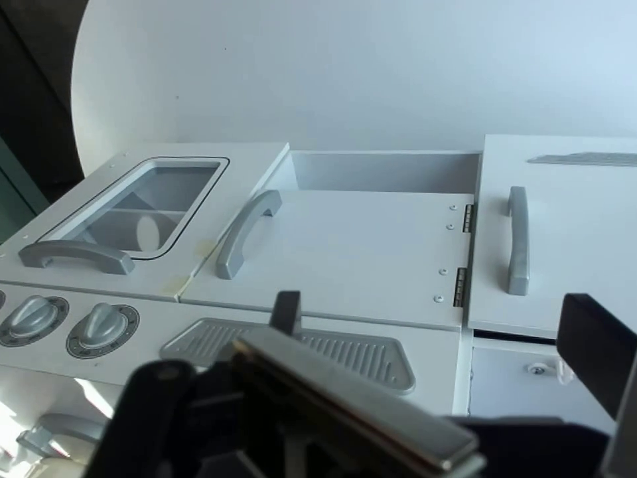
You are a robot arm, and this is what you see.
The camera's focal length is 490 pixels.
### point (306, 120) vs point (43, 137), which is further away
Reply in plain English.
Point (43, 137), it's more distant.

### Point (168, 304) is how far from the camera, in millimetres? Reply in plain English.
425 mm, roughly.

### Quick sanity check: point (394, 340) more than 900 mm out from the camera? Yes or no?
no

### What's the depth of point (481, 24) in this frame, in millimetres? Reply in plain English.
I'd say 542 mm.

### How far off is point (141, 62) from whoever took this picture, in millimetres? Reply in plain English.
Its depth is about 711 mm.

